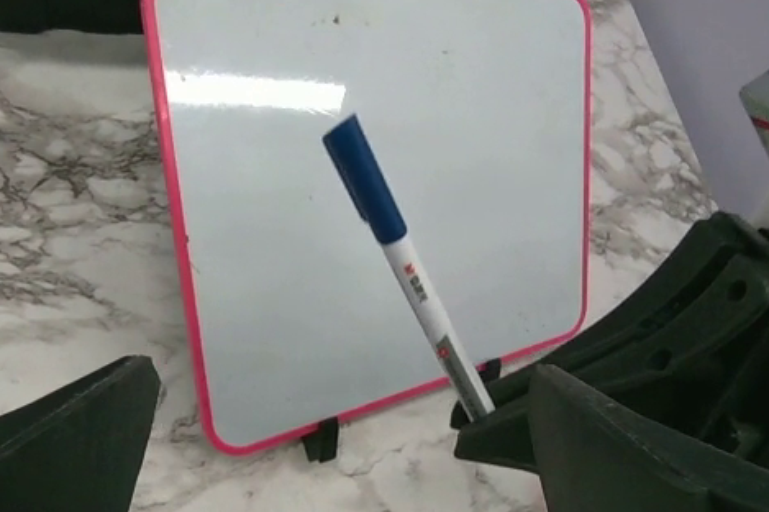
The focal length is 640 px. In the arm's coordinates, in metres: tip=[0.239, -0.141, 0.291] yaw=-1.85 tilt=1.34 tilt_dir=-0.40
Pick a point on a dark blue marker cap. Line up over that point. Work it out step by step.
Dark blue marker cap: at (348, 148)
Where the gripper would land: (131, 511)
Error right in the picture ≈ 0.008 m
Error up in the picture ≈ 0.075 m
Picture right, in the arm's axes = (cos(yaw), sin(yaw)) = (cos(-1.85), sin(-1.85)) = (-0.276, -0.961)
Picture up, in the arm's axes = (-sin(yaw), cos(yaw)) = (0.961, -0.276)
Move = error right · picture right + error up · picture up = 0.008 · (-0.276, -0.961) + 0.075 · (0.961, -0.276) = (0.070, -0.028) m
Target = tip + move = (0.239, -0.141) + (0.070, -0.028) = (0.309, -0.169) m
Distance to move = √(0.070² + (-0.028)²) = 0.075 m
Already lined up (within 0.02 m)? 0.075 ≥ 0.02, so no
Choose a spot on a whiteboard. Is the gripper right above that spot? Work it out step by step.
Whiteboard: at (464, 74)
Where the gripper would land: (131, 511)
Error right in the picture ≈ 0.156 m
Error up in the picture ≈ 0.279 m
Picture right, in the arm's axes = (cos(yaw), sin(yaw)) = (cos(-1.85), sin(-1.85)) = (-0.276, -0.961)
Picture up, in the arm's axes = (-sin(yaw), cos(yaw)) = (0.961, -0.276)
Move = error right · picture right + error up · picture up = 0.156 · (-0.276, -0.961) + 0.279 · (0.961, -0.276) = (0.225, -0.227) m
Target = tip + move = (0.239, -0.141) + (0.225, -0.227) = (0.464, -0.368) m
Distance to move = √(0.225² + (-0.227)²) = 0.320 m
Lined up (within 0.02 m)? 0.320 ≥ 0.02, so no
